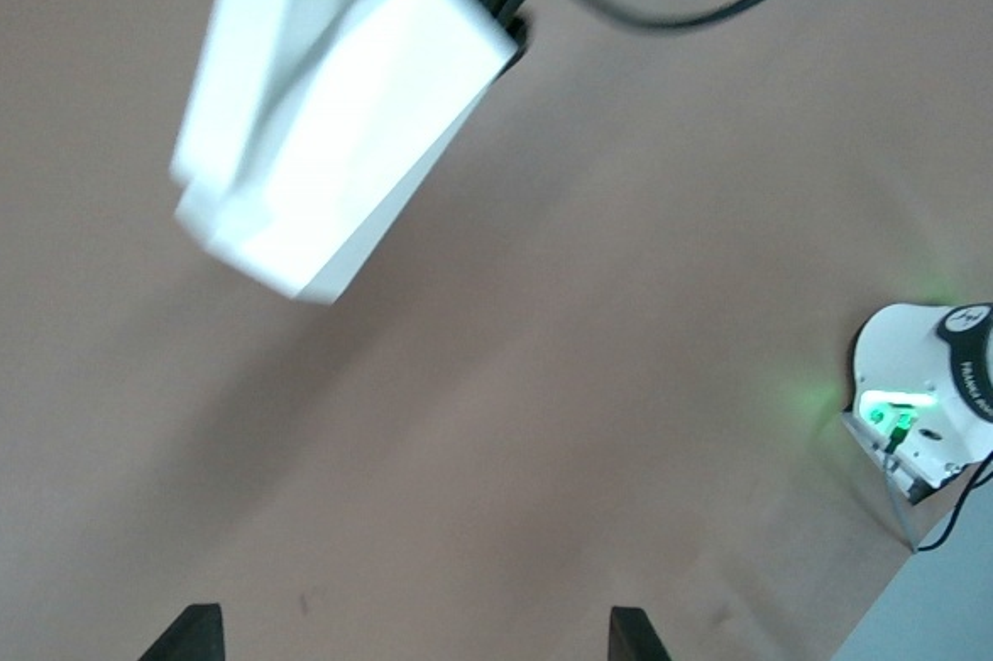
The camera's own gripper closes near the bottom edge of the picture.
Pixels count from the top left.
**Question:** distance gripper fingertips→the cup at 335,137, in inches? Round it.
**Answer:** 7

